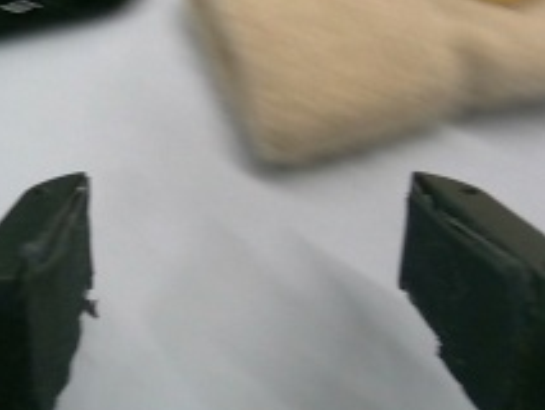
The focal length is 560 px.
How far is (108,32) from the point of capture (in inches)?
6.39

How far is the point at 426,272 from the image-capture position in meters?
0.092

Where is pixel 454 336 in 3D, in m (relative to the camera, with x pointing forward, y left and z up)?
(0.086, -0.026, -0.019)

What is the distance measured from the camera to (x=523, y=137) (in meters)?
0.151

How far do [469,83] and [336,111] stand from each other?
1.37 inches

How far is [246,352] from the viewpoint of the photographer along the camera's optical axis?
0.119 metres

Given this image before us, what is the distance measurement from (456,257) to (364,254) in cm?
4.9

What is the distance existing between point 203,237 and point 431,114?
6.3 centimetres

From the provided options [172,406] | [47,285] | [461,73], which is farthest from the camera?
[461,73]

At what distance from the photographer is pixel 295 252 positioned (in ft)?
0.430

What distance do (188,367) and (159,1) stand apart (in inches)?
4.46

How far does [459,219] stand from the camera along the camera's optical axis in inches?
3.40

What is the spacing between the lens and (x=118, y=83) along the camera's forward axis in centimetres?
15.3

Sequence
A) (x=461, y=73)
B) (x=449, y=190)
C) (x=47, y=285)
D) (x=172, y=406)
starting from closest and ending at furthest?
1. (x=47, y=285)
2. (x=449, y=190)
3. (x=172, y=406)
4. (x=461, y=73)

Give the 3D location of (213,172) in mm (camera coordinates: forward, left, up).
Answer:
(140, 15, 8)

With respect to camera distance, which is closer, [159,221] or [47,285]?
[47,285]

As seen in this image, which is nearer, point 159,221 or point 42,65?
point 159,221

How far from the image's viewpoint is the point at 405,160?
0.477ft

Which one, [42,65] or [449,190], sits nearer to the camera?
[449,190]

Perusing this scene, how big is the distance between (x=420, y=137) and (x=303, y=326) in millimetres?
60

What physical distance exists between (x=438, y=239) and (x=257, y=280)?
50 millimetres

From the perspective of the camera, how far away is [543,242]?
0.078m

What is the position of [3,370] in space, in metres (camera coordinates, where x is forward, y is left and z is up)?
(0.065, 0.033, -0.020)
